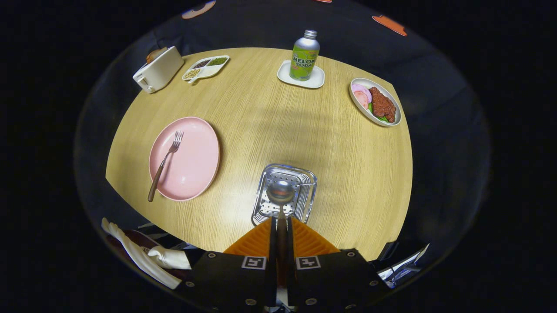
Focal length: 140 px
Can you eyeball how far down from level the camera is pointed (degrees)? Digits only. 75
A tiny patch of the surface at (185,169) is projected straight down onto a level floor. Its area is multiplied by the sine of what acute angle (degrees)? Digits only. 89
